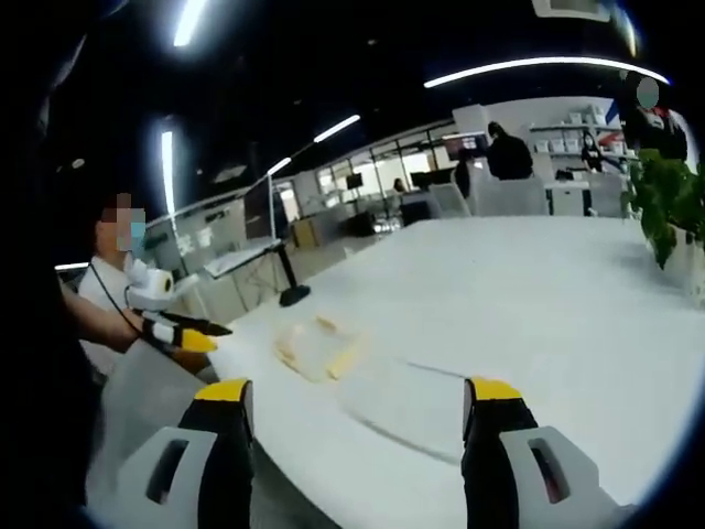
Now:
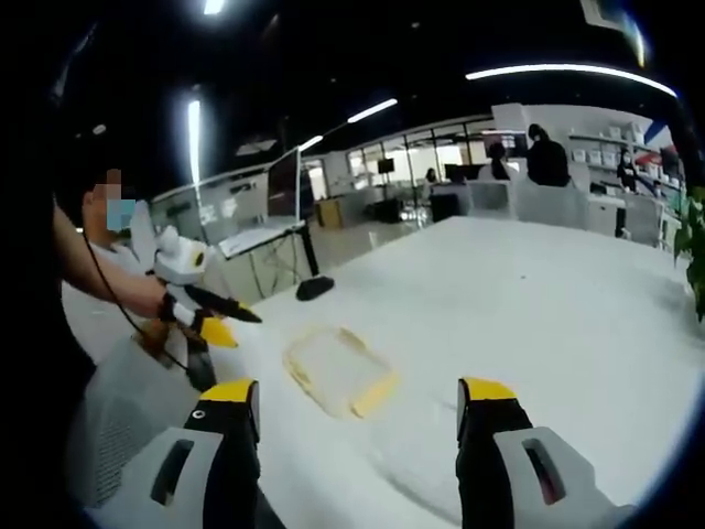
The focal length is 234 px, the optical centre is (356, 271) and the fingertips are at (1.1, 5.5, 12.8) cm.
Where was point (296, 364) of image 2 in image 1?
[283, 351]
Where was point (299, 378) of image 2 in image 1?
[286, 359]
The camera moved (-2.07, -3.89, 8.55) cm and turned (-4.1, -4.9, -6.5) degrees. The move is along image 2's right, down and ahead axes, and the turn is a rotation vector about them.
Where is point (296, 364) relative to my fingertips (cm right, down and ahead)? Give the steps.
Match in image 1: (283, 351)
Lens distortion: small
With the camera's turn undone = (283, 351) rotated by (4.1, 4.9, 6.5) degrees = (298, 324)
Parallax in y = 324 - 364 = -40 px
Pixels from centre = 324 - 271 = 53 px
Depth = (focal length * move down - pixels from centre * move ahead) / parallax = (234 * (-3.89) - 53 * 8.55) / (-40) = (-910.26 - 453.15) / (-40) = -1363.41 / (-40) = 34.1 cm
Right of the camera ≈ -9.4 cm
Down from the camera ≈ 14.6 cm
From the fingertips = (right, down, depth) - fingertips = (-9.4, 14.6, 34.1) - (1.1, 5.5, 12.8) = (-10.5, 9.1, 21.3) cm
Between the fingers? no
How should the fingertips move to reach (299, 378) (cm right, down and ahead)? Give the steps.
Match in image 1: (286, 359)
Lens distortion: small
With the camera's turn undone = (286, 359) rotated by (4.1, 4.9, 6.5) degrees = (300, 332)
Parallax in y = 332 - 378 = -46 px
Pixels from centre = 332 - 271 = 61 px
Depth = (focal length * move down - pixels from centre * move ahead) / parallax = (234 * (-3.89) - 61 * 8.55) / (-46) = (-910.26 - 521.55) / (-46) = -1431.81 / (-46) = 31.1 cm
Right of the camera ≈ -8.4 cm
Down from the camera ≈ 15.7 cm
From the fingertips = (right, down, depth) - fingertips = (-8.4, 15.7, 31.1) - (1.1, 5.5, 12.8) = (-9.5, 10.2, 18.3) cm
Between the fingers? no
